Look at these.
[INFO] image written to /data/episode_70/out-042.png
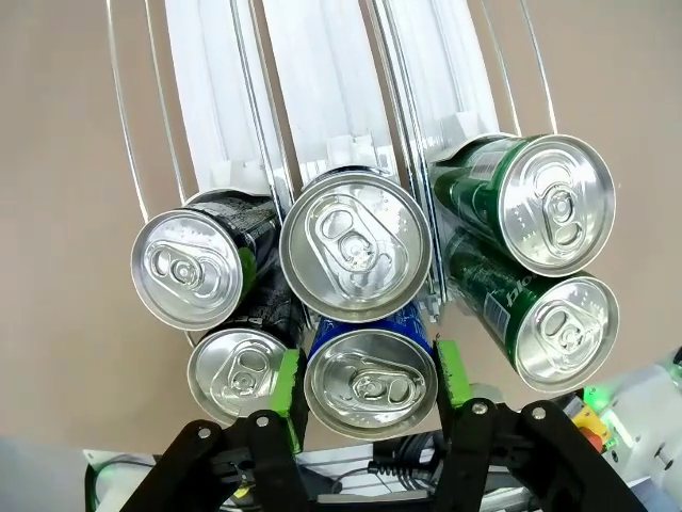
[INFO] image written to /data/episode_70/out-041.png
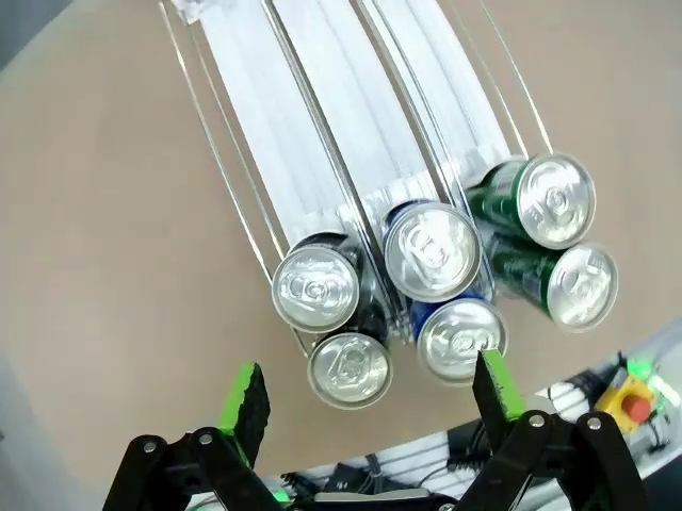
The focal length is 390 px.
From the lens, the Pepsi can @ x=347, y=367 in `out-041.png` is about 231 millimeters away.
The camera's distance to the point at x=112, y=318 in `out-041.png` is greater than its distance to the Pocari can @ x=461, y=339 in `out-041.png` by 181 millimeters.
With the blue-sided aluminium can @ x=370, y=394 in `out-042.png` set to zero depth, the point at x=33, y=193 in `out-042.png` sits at 130 millimeters.
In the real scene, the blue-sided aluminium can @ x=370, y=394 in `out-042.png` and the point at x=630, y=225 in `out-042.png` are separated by 276 millimeters, point to point.
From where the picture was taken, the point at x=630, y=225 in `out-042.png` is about 261 millimeters away.
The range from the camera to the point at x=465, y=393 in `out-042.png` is 118 millimeters.
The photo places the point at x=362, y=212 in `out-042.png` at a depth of 127 millimeters.
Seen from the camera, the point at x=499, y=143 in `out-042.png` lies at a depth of 152 millimeters.
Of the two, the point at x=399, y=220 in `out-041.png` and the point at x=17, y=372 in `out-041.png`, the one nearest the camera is the point at x=399, y=220 in `out-041.png`.
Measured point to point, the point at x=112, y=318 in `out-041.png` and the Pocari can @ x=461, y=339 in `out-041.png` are 374 millimeters apart.
